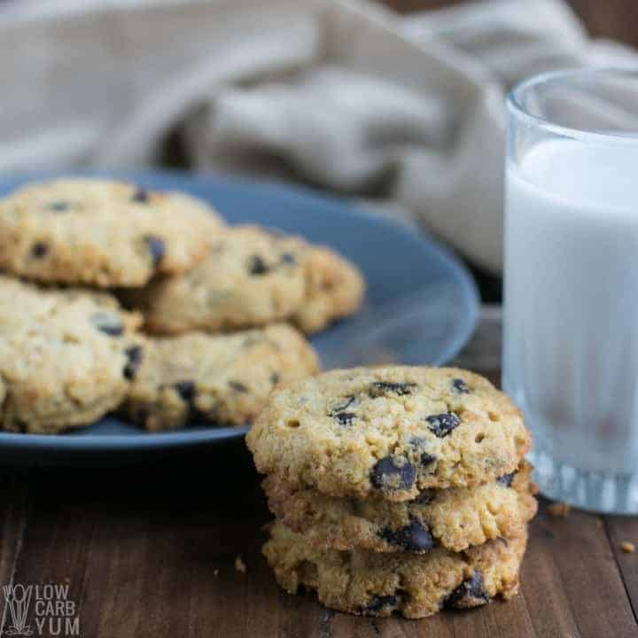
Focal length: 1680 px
Would the stack of cookies @ (396, 488) make it through a 20 centimetres-wide passage?
Yes.
Along its longest axis, how long is the chocolate chip cookie @ (390, 432), in cm? Leave out the unit.
6.4
The chocolate chip @ (409, 537), length end to end, in cm? Leave out the unit.
1.3
